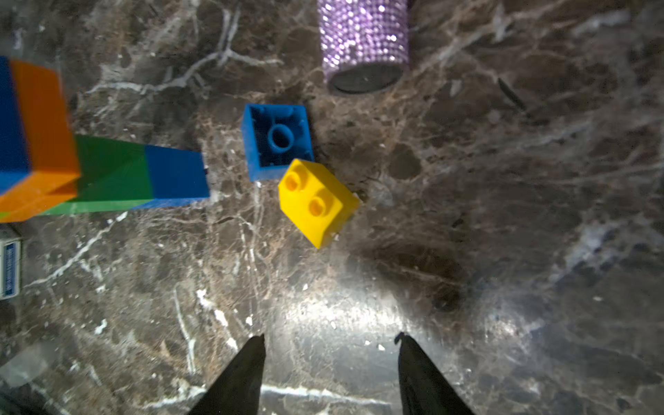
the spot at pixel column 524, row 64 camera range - 3.8 inches
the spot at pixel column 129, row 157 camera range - 5.3 inches
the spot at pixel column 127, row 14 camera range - 7.7 inches
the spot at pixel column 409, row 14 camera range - 4.4 inches
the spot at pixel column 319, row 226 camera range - 4.3 inches
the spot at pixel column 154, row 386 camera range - 9.1 inches
